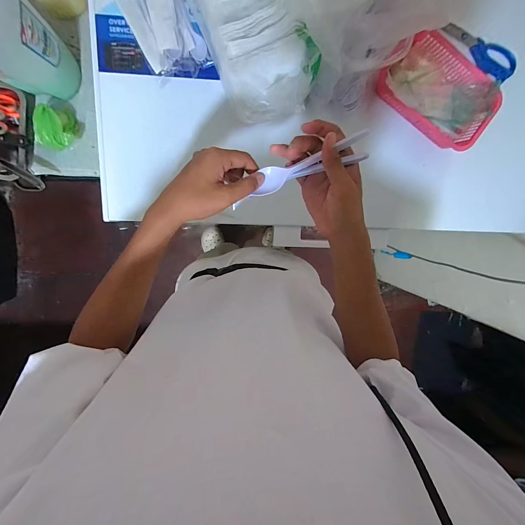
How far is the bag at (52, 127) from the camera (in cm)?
60.8
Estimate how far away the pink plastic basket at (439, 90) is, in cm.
50.9
